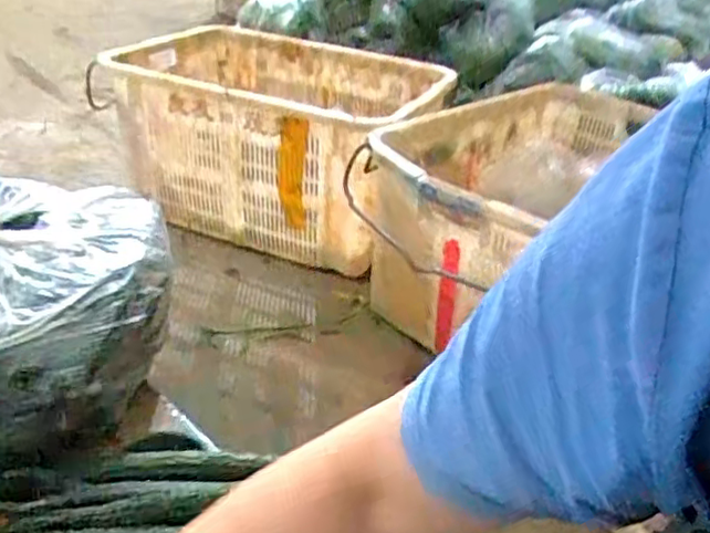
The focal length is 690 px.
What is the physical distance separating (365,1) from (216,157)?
1008 millimetres

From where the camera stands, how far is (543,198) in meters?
1.341

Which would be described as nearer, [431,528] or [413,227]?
[431,528]

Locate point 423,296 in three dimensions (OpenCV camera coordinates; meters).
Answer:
(0.121, 0.054, 1.222)

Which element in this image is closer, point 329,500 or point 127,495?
point 329,500

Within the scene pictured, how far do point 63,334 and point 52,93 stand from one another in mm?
1433

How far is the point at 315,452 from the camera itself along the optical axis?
41.3cm

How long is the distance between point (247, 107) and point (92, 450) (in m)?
0.717

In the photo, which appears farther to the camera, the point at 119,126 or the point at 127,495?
the point at 119,126

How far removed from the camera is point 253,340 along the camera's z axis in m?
1.222

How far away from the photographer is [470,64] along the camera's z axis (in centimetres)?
199.1

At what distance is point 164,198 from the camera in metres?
1.418

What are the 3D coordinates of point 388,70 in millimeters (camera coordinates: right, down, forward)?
(73, -427, 1499)

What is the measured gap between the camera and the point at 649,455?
0.210m

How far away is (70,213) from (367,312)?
1.900ft

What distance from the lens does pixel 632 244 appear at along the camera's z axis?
0.711 feet

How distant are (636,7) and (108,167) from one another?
5.654ft

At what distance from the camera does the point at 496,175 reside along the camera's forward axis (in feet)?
4.613

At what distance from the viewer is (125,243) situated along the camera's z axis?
0.868 m

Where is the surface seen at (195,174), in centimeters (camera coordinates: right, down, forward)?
(-32.6, -18.9, 140.7)

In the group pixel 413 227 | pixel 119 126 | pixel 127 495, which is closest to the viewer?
pixel 127 495

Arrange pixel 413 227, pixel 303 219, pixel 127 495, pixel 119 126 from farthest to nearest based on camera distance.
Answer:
pixel 119 126 > pixel 303 219 > pixel 413 227 > pixel 127 495

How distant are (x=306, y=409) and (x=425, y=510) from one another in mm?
760
